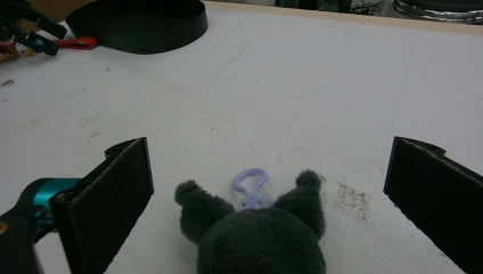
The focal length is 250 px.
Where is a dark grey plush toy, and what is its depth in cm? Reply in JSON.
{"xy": [260, 241], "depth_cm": 11.3}
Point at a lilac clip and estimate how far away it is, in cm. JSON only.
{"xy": [252, 202], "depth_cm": 18.1}
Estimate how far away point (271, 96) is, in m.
0.268
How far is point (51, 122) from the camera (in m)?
0.285
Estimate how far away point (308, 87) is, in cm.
27.1
